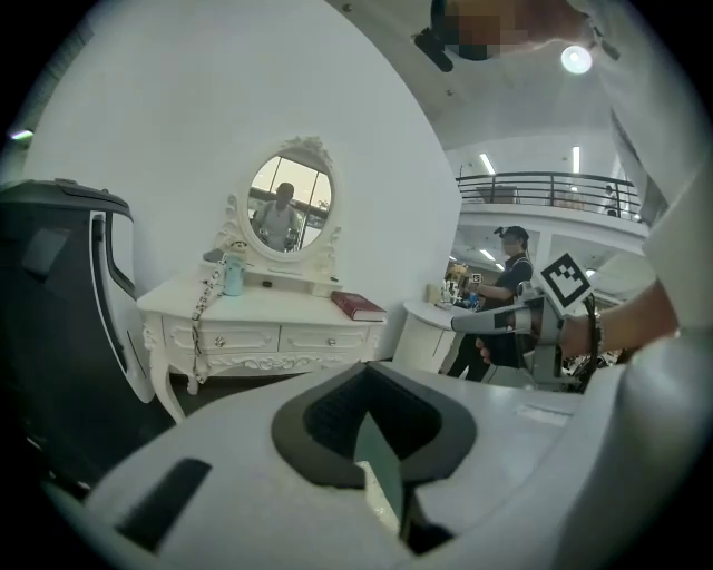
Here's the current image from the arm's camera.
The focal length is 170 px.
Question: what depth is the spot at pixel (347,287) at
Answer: Approximately 112.2cm.

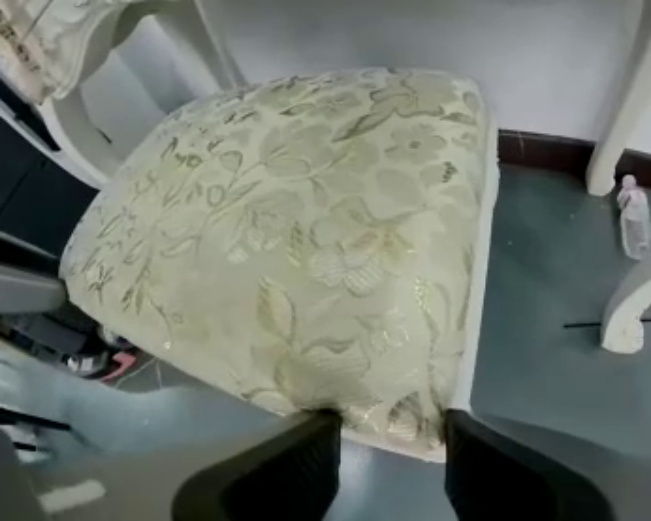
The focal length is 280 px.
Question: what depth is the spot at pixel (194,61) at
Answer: Approximately 61.8cm.

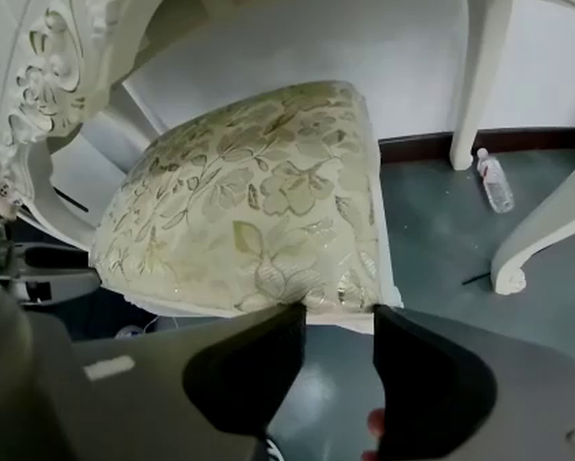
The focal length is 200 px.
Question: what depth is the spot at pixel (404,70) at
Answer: Approximately 34.0cm.

